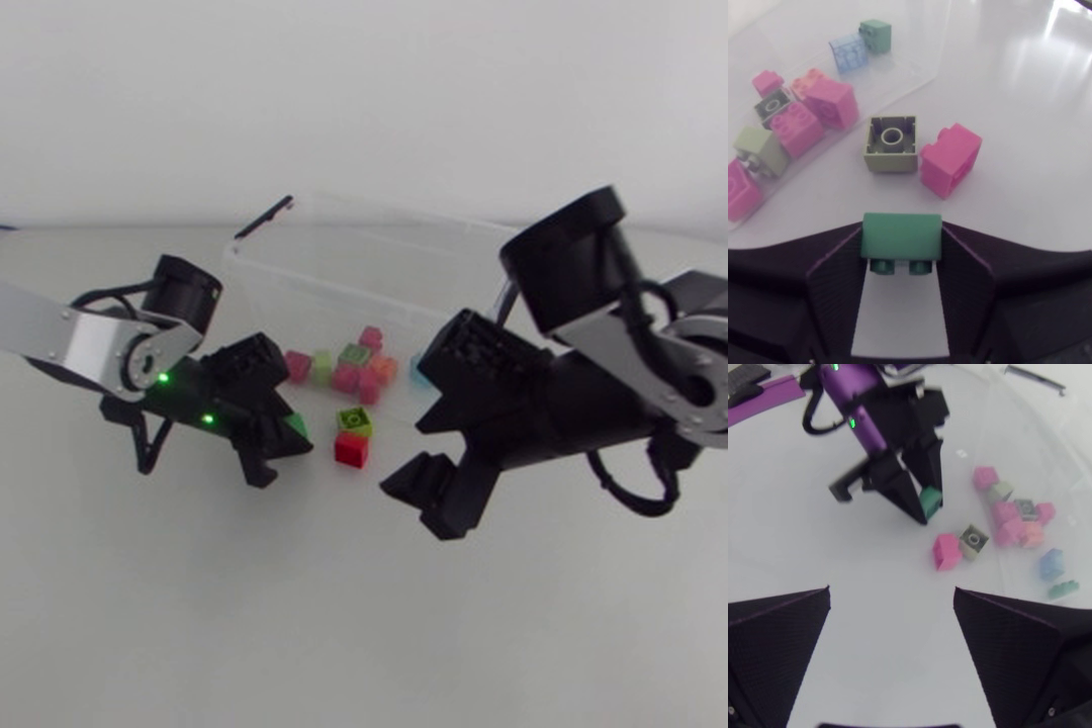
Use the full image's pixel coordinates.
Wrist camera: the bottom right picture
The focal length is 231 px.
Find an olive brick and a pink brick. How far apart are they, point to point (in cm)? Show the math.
Olive brick: at (975, 540), depth ≈ 26.5 cm
Pink brick: at (946, 551), depth ≈ 24.0 cm
Gap across the image ≈ 4.4 cm
Depth gap = 26.5 - 24.0 = 2.5 cm
Total distance = √(gap across the image² + depth gap²) = √(4.4² + 2.5²) = 5.1 cm
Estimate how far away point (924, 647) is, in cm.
21.6
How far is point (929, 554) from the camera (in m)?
0.272
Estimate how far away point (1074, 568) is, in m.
0.160
